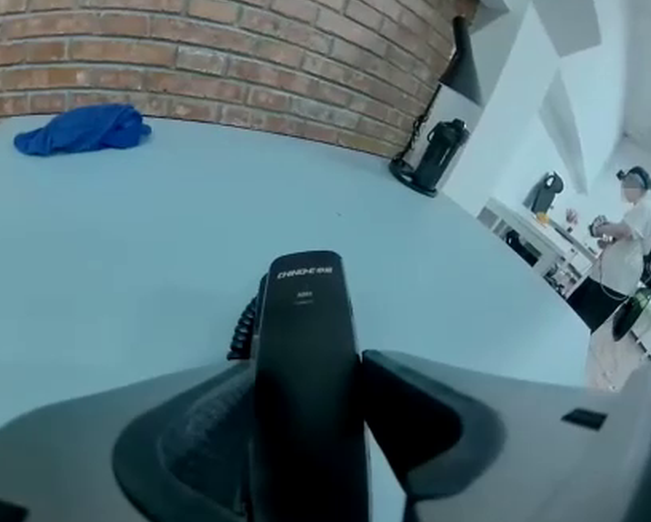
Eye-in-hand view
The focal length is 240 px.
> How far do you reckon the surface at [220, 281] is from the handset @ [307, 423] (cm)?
14.5 centimeters
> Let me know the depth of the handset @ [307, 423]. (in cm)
8.4 centimeters
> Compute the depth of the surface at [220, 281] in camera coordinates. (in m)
0.195 meters
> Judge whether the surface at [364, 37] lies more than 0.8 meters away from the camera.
no
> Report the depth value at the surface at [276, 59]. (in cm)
44.9 centimeters
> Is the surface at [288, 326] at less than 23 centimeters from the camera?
yes
